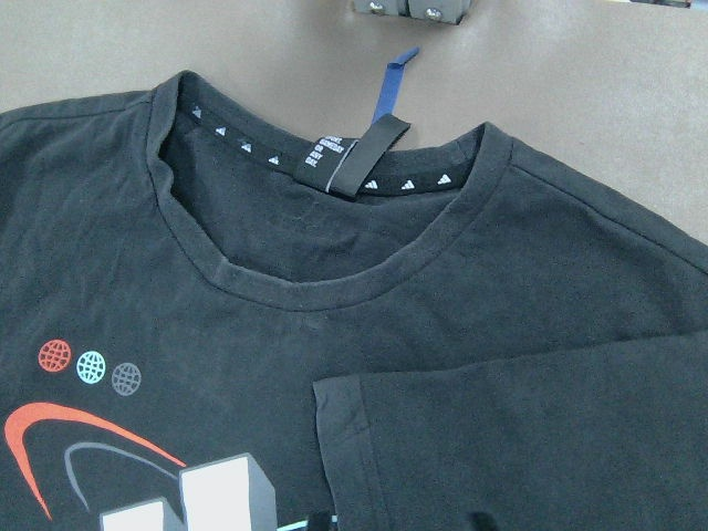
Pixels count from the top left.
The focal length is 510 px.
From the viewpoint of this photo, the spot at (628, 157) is 0.257 metres away.
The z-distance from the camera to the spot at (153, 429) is 0.271 metres.
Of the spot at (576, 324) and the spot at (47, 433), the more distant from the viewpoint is the spot at (47, 433).
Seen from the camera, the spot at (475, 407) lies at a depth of 0.242 metres.
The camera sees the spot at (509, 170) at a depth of 0.258 metres.
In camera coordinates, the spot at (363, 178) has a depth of 0.270 metres.
